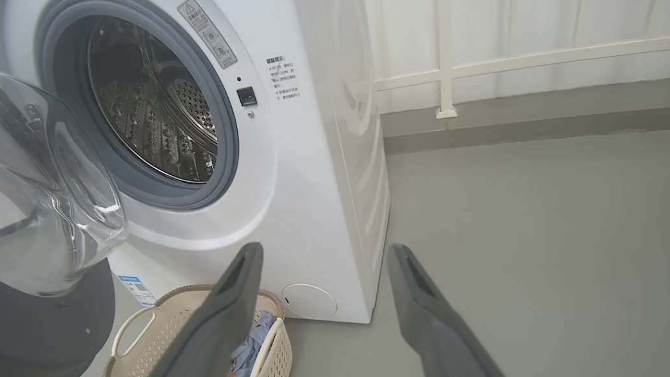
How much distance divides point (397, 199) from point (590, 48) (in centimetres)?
74.3

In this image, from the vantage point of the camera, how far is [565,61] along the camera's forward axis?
100.6 cm

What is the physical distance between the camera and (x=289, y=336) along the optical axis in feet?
2.003

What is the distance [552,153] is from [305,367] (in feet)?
2.997

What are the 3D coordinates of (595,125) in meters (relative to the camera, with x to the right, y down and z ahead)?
(0.797, -0.191, 1.000)

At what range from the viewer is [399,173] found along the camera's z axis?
1.044 meters

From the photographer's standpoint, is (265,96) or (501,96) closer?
(265,96)

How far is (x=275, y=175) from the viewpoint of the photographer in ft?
1.407

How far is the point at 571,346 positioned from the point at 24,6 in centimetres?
93.5

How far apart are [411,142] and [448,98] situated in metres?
0.196

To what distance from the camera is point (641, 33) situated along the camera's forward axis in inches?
37.60

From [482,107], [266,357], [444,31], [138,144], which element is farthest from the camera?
[482,107]

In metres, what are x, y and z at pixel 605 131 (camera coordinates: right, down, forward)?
(0.830, -0.174, 1.000)

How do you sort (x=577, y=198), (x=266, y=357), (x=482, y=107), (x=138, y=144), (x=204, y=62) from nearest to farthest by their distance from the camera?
(x=204, y=62)
(x=266, y=357)
(x=138, y=144)
(x=577, y=198)
(x=482, y=107)

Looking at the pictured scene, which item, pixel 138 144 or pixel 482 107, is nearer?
pixel 138 144

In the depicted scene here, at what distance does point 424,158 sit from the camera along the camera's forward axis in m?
1.088

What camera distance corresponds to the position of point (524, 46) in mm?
1044

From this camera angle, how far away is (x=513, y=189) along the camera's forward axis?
0.856m

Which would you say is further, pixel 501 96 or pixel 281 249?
pixel 501 96

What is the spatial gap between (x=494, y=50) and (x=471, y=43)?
7.6cm

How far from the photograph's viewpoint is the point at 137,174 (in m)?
0.549

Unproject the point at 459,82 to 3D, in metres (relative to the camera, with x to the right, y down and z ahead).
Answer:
(0.460, -0.392, 1.218)

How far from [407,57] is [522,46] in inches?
13.97
